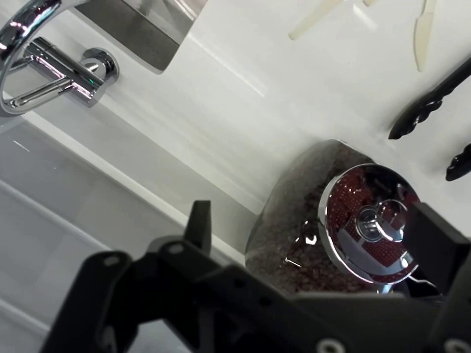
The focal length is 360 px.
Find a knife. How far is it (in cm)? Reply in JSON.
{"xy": [424, 21], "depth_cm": 41.3}
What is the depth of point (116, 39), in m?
0.492
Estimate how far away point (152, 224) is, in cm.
47.0
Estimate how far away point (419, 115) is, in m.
0.436
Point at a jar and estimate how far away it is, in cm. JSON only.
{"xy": [326, 248], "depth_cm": 37.0}
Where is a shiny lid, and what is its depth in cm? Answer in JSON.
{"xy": [367, 197], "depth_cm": 39.2}
